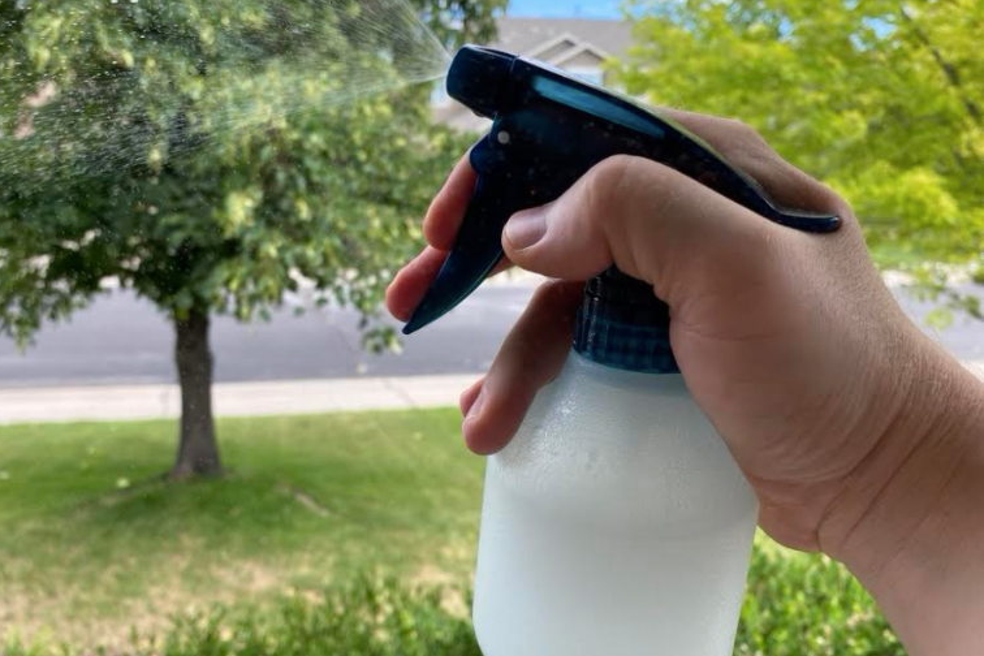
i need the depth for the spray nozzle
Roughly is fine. 306 mm.
